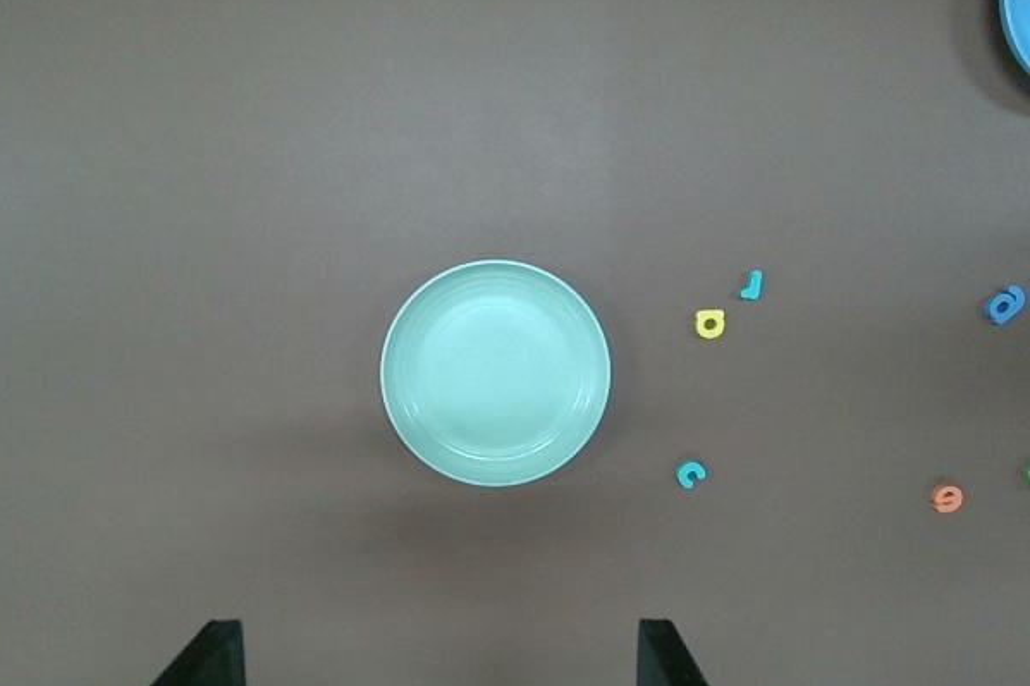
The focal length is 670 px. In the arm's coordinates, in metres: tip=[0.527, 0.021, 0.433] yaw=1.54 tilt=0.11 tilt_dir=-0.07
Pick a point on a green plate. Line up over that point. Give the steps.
Green plate: at (497, 356)
Spot straight below the gripper: (475, 355)
Offset right in the image ≈ 0.020 m
Offset up in the image ≈ -0.002 m
Image right, in the arm's axes = (cos(yaw), sin(yaw)) = (cos(1.54), sin(1.54)) = (0.031, 1.000)
Image up, in the arm's axes = (-sin(yaw), cos(yaw)) = (-1.000, 0.031)
Move = offset right × image right + offset up × image up = 0.020 × (0.031, 1.000) + (-0.002) × (-1.000, 0.031) = (0.003, 0.020) m
Goal = tip + move = (0.527, 0.021) + (0.003, 0.020) = (0.530, 0.041) m
Distance to move = √(0.003² + 0.020²) = 0.02022 m
Lined up to begin with (within 0.02 m)? 0.02022 ≥ 0.02, so no
